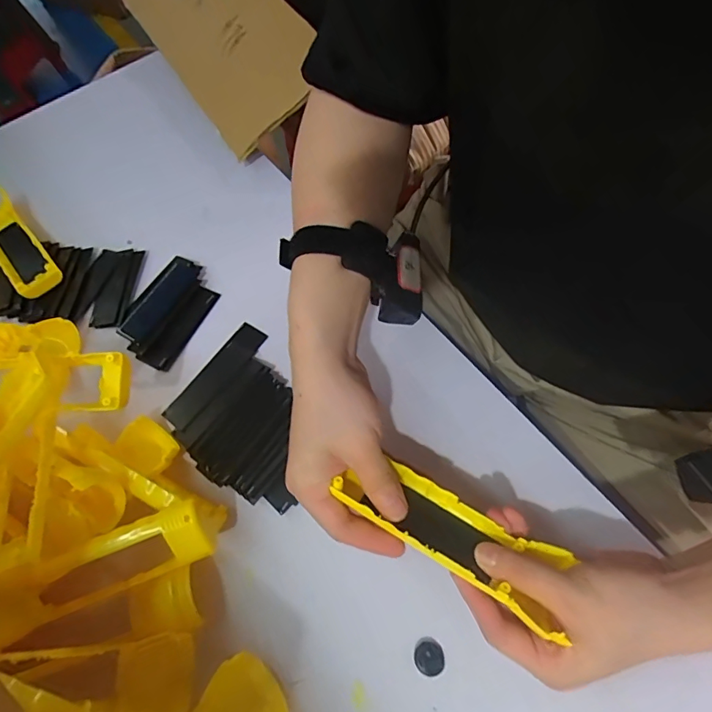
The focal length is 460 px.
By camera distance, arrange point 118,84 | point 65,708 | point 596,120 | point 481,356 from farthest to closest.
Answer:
point 118,84
point 481,356
point 65,708
point 596,120

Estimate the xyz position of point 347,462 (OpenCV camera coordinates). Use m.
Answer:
(-0.005, 0.067, 0.291)

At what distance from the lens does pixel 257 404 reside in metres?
0.39

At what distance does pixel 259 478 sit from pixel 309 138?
260 mm

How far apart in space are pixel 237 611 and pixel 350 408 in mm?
168

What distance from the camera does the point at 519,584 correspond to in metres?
0.27

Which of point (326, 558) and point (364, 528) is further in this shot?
point (326, 558)

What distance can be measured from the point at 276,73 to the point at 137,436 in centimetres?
67.5

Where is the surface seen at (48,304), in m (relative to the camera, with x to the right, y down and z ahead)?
(-0.308, -0.052, 0.459)

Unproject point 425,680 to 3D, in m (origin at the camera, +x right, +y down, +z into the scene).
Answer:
(0.046, 0.215, 0.304)

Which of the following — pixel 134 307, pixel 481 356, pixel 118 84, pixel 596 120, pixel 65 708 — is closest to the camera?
pixel 596 120

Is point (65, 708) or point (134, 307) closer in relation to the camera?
point (65, 708)

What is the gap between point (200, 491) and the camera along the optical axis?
1.235ft

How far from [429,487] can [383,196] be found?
0.21m

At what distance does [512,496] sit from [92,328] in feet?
1.34

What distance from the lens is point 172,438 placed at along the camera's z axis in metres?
0.39

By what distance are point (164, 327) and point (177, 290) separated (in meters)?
0.04

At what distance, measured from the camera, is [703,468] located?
0.29 metres

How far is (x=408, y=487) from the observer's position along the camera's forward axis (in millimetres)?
315

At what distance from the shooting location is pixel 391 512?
290mm

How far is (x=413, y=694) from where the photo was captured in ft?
0.99

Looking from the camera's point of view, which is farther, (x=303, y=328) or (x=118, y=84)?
(x=118, y=84)

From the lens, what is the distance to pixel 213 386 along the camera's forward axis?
0.41m
